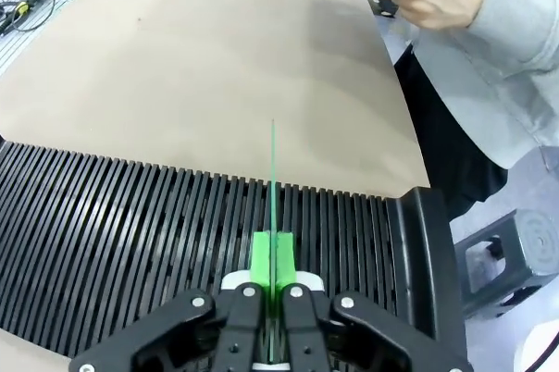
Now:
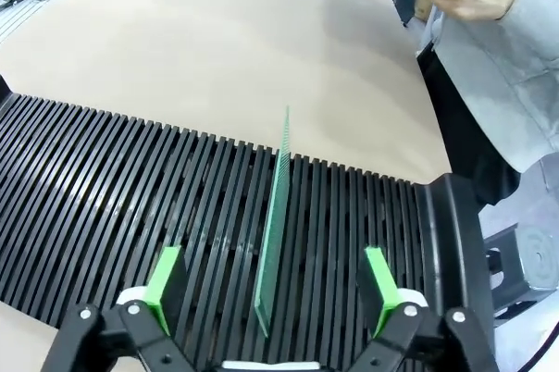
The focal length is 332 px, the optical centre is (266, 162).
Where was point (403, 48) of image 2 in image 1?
[379, 54]
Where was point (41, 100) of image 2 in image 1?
[32, 147]
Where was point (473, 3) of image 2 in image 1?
[439, 15]
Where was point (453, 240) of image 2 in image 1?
[422, 252]
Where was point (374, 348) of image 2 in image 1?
on the gripper
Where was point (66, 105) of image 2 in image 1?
[55, 149]
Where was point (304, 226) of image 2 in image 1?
hidden
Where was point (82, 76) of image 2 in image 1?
[69, 116]
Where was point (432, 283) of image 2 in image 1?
[404, 295]
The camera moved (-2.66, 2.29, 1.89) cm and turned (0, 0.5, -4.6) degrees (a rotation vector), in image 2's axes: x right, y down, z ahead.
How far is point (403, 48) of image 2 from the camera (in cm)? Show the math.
Match in image 1: (379, 54)
Lens distortion: too large to triangulate
Depth ≈ 47.5 cm
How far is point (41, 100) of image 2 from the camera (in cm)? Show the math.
Match in image 1: (32, 147)
Lens distortion: too large to triangulate
Depth ≈ 25.8 cm
